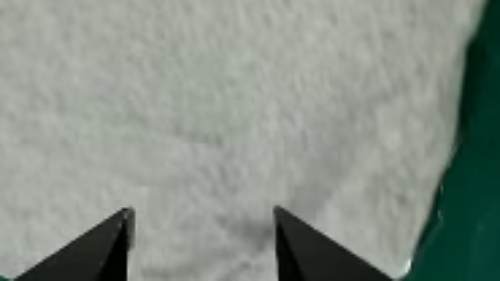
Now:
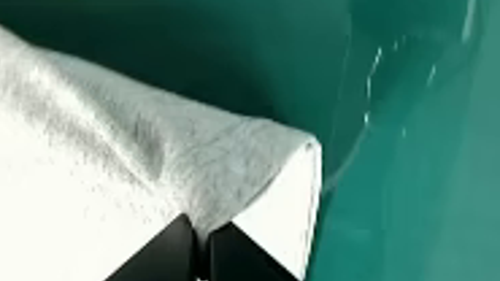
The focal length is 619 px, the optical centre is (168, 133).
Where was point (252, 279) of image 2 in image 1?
on the gripper
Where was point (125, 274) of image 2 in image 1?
on the gripper
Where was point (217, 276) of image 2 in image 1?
on the gripper
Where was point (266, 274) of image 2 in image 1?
on the gripper
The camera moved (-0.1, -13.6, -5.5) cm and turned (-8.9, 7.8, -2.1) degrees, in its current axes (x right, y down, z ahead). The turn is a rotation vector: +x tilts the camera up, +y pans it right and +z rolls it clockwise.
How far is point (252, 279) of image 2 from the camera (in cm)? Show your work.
Match in image 1: it moves with the camera, so can't triangulate
Estimated depth ≈ 12.3 cm
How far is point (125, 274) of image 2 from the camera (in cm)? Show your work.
Match in image 1: it moves with the camera, so can't triangulate
Estimated depth ≈ 12.2 cm
